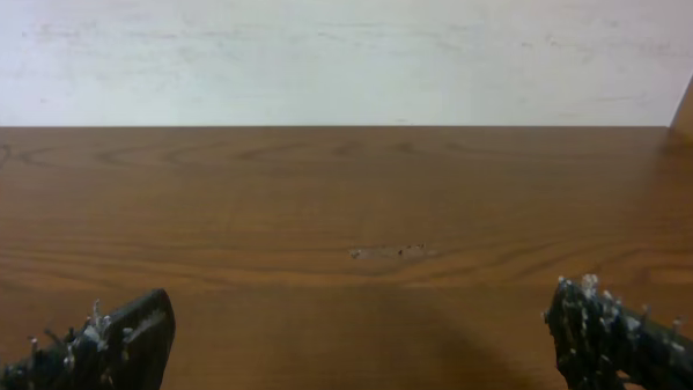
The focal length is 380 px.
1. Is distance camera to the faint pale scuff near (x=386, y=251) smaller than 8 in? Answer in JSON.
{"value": false}
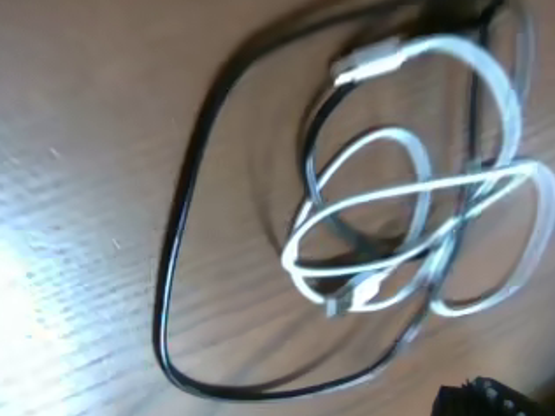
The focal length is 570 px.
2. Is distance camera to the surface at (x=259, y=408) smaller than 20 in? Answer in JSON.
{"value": true}
